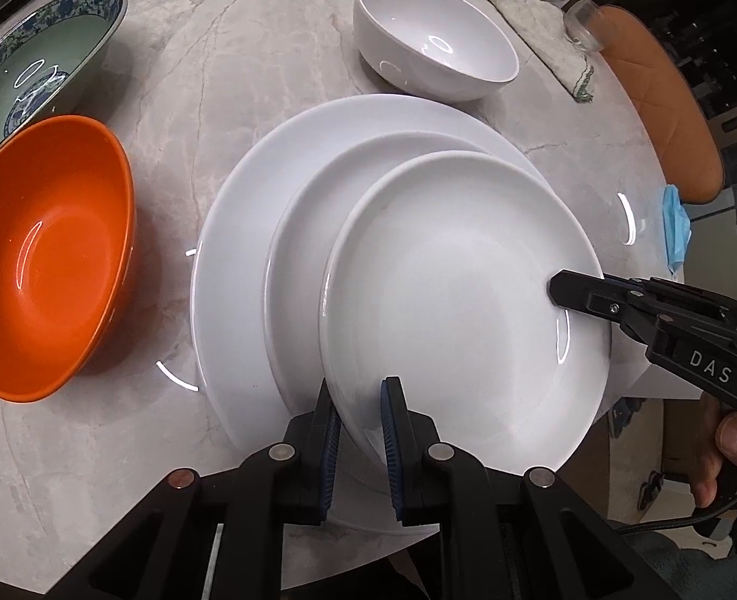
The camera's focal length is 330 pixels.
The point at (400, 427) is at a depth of 9 cm.
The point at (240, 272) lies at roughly 12 cm from the camera.
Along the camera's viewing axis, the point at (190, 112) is 13 cm out.
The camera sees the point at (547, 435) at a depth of 14 cm.
